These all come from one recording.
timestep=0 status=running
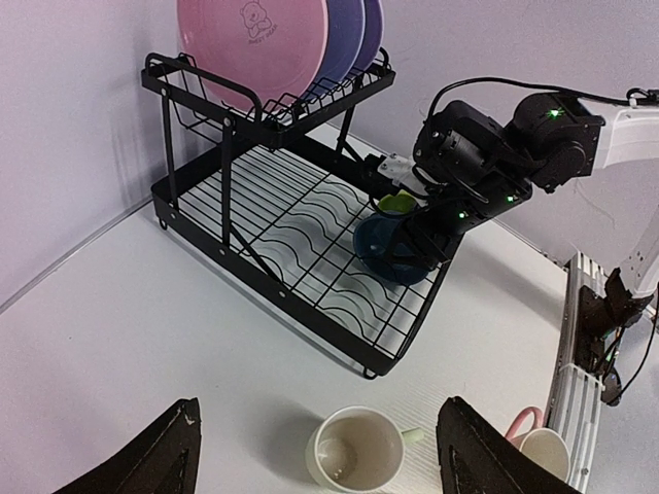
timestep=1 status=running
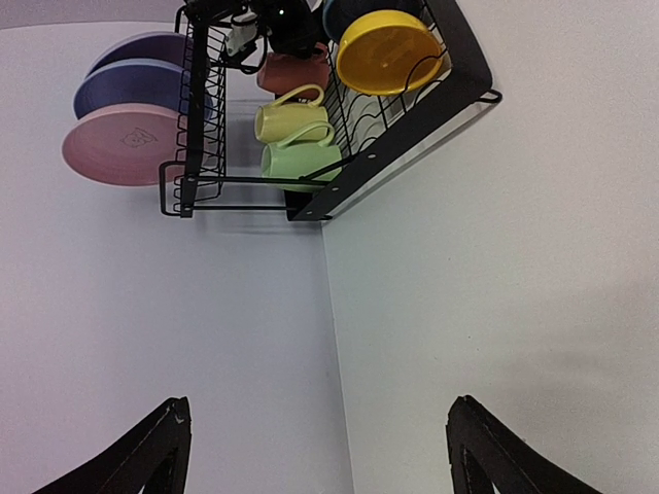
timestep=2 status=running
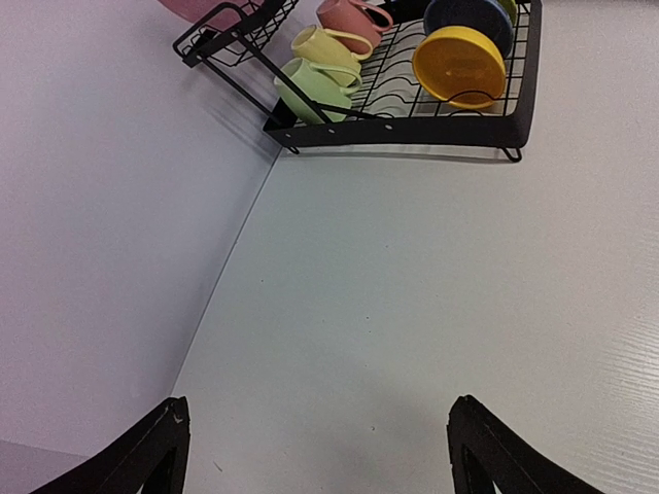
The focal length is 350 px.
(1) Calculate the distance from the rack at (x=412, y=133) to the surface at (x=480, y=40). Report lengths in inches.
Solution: 5.1
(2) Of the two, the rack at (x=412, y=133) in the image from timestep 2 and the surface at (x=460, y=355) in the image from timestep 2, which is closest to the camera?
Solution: surface at (x=460, y=355) in the image from timestep 2
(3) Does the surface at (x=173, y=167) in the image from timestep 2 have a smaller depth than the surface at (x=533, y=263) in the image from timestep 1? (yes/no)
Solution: no
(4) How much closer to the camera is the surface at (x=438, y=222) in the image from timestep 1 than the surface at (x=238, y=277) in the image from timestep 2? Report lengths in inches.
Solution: 7.3
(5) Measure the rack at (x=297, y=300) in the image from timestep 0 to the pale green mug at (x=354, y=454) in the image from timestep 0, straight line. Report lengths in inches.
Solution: 7.4
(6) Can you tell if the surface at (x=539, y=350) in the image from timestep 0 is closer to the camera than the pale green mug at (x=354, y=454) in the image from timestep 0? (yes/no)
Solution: no
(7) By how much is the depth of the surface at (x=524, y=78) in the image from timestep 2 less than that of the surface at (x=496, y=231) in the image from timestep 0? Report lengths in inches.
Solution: 15.1
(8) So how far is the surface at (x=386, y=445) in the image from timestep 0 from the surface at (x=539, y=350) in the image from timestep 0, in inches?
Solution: 14.0
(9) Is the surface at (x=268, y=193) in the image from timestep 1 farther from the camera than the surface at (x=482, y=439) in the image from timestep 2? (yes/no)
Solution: yes
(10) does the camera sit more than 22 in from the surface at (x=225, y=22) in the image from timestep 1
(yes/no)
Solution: no
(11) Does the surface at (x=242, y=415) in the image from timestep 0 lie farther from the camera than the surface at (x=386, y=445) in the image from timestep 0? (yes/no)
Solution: yes
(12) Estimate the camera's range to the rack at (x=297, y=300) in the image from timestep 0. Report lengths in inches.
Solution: 15.5
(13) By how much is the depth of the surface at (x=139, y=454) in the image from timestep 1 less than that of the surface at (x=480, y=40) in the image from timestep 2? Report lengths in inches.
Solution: 9.3
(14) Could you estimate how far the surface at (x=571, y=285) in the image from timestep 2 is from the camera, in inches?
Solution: 10.0
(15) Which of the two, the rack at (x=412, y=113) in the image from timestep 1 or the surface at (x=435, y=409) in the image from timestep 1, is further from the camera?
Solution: surface at (x=435, y=409) in the image from timestep 1
